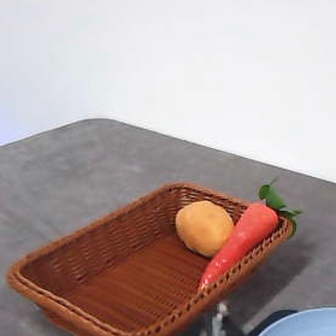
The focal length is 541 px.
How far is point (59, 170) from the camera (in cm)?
89.5
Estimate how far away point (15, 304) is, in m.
0.59
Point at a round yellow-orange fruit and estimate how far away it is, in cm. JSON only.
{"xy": [204, 228], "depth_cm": 62.9}
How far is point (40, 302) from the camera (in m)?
0.51
